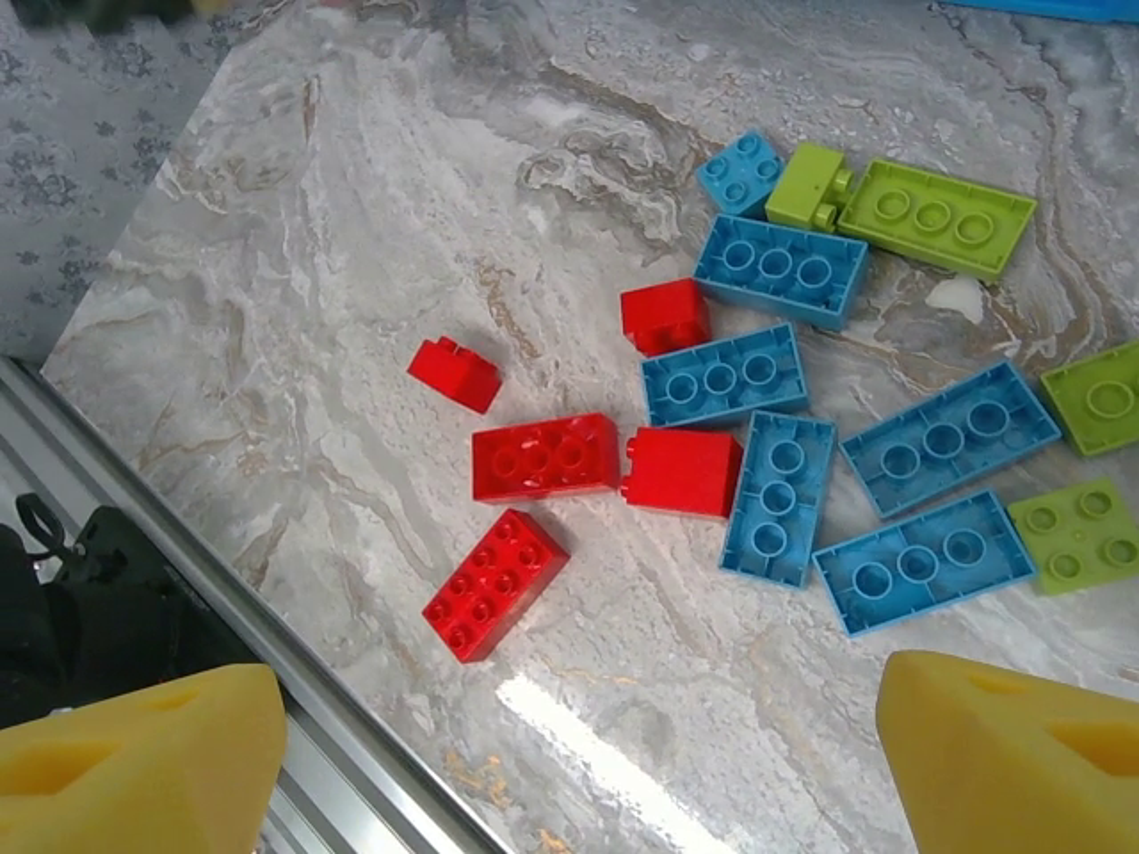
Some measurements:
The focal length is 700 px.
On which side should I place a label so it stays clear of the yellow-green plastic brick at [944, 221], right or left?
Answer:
Left.
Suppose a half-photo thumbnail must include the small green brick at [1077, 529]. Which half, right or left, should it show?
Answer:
Right.
